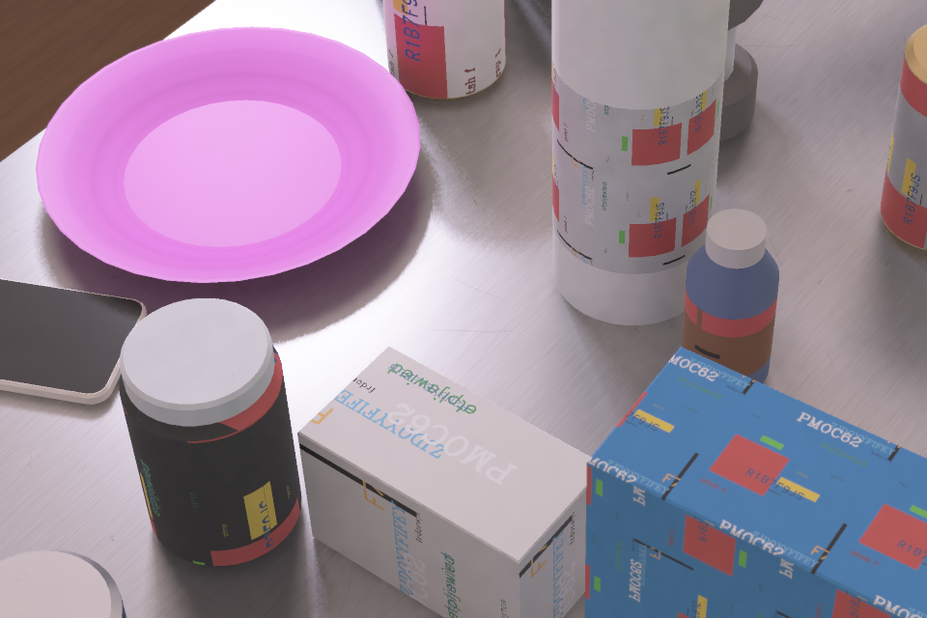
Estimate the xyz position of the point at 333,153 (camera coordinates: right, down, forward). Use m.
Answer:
(-0.078, -0.094, 1.193)

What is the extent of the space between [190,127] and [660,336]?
32.7 centimetres

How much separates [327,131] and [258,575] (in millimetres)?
328

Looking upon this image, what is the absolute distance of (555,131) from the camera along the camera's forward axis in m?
1.033

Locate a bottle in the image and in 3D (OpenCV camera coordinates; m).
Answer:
(732, 294), at (0.135, -0.007, 1.001)

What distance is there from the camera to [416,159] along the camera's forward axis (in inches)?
45.54

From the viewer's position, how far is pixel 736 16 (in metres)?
1.132

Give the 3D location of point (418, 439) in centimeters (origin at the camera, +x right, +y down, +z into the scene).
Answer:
(-2.1, 6.1, 93.4)

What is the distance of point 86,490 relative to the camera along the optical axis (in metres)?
1.025

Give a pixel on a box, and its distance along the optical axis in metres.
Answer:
(447, 494), 0.910 metres

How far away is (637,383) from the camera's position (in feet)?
3.484

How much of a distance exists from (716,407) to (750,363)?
16.10 inches

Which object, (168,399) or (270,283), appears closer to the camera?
(168,399)

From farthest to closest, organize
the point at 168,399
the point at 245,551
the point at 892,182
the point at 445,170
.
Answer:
the point at 445,170, the point at 892,182, the point at 245,551, the point at 168,399

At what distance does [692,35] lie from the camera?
954 millimetres

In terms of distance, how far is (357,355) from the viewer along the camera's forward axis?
42.64 inches

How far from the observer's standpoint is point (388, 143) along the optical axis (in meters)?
1.179

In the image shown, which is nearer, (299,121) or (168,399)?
(168,399)

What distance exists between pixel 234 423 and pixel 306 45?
0.390 meters
